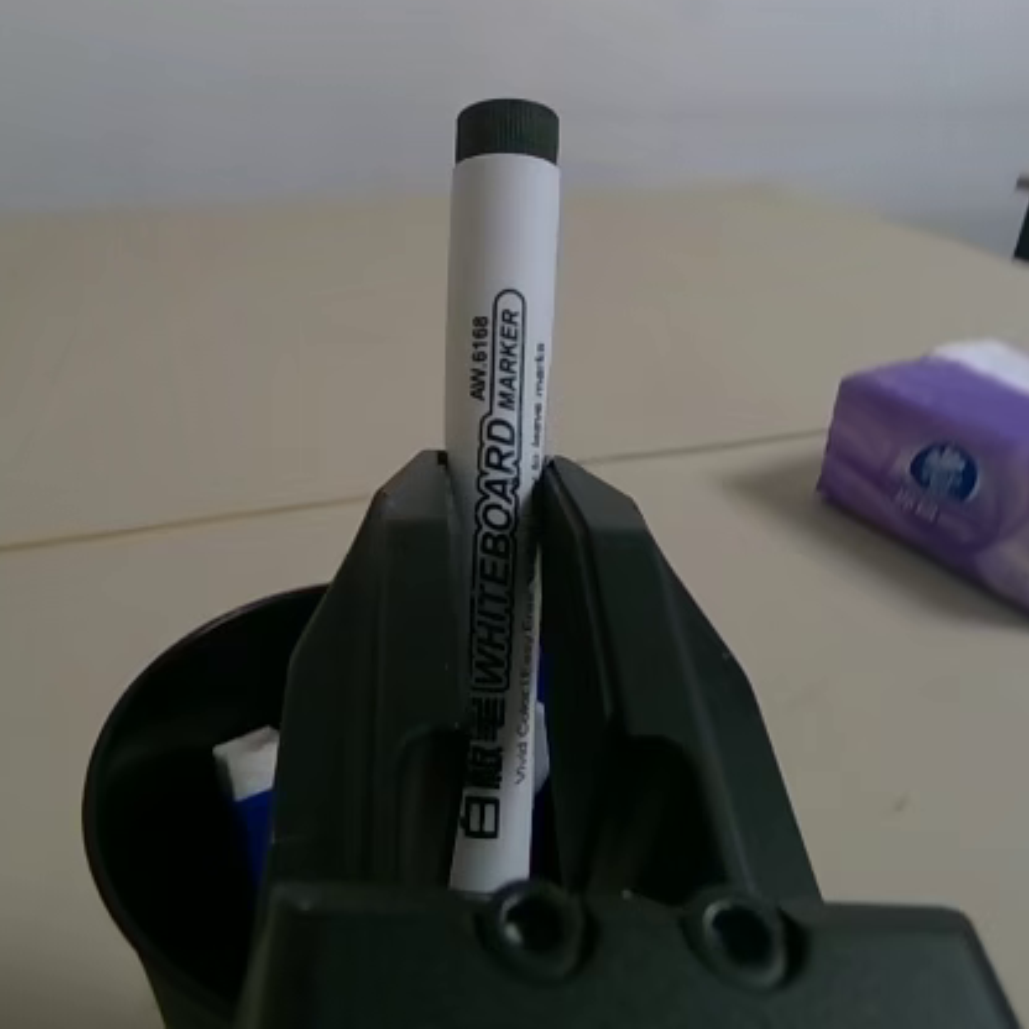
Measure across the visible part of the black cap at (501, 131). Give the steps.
True size ~ 1.2 cm
Endpoints: (458, 131), (557, 131)
Size in pixels = 557 - 458 = 99 px
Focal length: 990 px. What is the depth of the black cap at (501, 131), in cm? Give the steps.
Distance from the camera = focal length * true size / size in pixels = 990 * 1.2 / 99 = 12.0 cm
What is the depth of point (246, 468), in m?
0.44
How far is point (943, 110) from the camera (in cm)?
142.9
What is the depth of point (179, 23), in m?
0.98
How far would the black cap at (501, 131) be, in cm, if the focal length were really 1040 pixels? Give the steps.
Distance from the camera = focal length * true size / size in pixels = 1040 * 1.2 / 99 = 12.6 cm
